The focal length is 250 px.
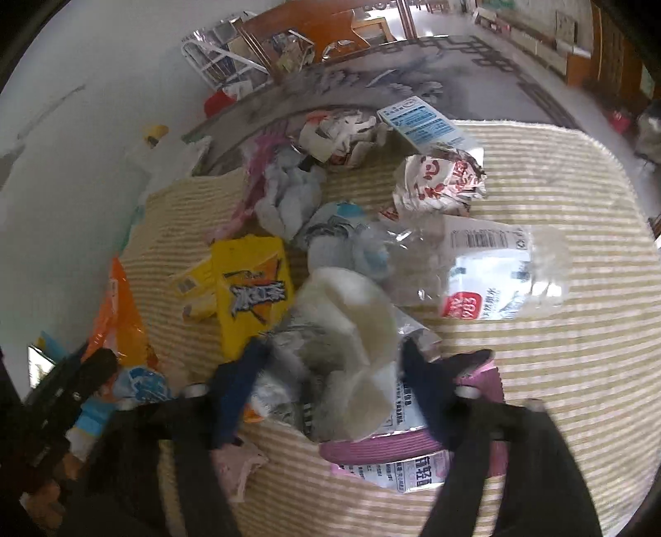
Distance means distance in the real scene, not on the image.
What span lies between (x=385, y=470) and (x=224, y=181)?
1.324 feet

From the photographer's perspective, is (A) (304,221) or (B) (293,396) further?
(A) (304,221)

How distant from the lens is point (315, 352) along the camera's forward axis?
0.102 meters

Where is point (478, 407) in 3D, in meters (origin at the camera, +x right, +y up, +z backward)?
(0.046, -0.041, -0.062)

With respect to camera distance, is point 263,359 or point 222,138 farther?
point 222,138

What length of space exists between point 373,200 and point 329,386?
0.181 m

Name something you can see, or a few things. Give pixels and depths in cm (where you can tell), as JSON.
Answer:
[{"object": "blue-white carton", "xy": [422, 122], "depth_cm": 19.4}, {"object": "red-white crumpled wrapper", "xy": [438, 182], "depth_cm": 13.7}, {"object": "yellow snack packet", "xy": [252, 289], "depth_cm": 17.4}, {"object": "purple-pink packet", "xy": [393, 450], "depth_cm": 9.2}, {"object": "clear plastic bottle", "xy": [496, 273]}]

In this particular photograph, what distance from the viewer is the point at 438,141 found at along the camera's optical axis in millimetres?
181

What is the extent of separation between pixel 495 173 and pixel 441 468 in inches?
9.41

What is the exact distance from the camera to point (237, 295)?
6.67 inches

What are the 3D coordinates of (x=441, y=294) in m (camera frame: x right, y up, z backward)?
(0.060, -0.009, -0.129)

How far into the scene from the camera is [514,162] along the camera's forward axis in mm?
183

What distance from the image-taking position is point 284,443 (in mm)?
179

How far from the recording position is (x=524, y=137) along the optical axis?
7.31 inches

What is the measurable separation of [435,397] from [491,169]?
0.731 feet

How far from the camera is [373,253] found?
16.2cm

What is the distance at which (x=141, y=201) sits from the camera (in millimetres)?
444

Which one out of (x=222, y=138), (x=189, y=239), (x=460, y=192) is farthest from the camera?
(x=222, y=138)
